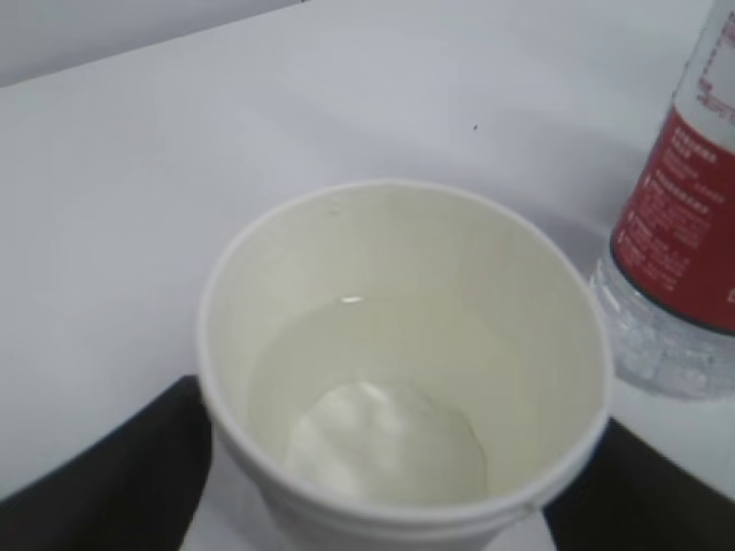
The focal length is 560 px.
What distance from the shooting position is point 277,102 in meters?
0.302

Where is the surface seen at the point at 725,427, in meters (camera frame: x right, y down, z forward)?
(0.104, 0.050, 0.165)

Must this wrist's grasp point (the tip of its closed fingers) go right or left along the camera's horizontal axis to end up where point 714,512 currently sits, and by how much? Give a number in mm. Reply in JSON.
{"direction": "right", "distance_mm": 43}

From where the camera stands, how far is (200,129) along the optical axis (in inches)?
10.88

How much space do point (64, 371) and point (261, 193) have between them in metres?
0.104

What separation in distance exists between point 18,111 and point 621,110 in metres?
0.317

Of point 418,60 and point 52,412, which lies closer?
point 52,412

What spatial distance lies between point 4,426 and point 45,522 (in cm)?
10.2

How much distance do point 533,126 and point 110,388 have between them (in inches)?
9.37

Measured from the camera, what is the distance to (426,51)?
1.215ft

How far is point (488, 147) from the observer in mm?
282

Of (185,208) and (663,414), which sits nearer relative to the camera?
(663,414)

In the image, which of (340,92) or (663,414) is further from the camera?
(340,92)

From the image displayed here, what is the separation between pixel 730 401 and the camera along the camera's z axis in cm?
17.2

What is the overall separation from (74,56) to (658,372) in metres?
0.369

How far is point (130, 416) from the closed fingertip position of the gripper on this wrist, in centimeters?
7.8

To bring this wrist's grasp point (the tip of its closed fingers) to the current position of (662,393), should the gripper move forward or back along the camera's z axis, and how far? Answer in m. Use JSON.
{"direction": "forward", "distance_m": 0.053}

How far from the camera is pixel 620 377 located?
17.9cm

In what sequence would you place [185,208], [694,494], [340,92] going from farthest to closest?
[340,92] → [185,208] → [694,494]

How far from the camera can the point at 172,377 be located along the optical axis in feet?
0.551

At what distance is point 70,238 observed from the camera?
0.689 ft

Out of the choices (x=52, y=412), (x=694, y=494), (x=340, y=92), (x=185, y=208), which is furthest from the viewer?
(x=340, y=92)

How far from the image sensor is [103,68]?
318 millimetres

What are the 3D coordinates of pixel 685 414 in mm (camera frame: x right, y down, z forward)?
(94, 47, 168)

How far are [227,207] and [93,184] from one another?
5.7 centimetres

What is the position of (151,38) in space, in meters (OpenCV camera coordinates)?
(-0.146, -0.148, 0.385)

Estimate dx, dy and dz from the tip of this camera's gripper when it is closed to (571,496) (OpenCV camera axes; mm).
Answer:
(33, 7, -19)
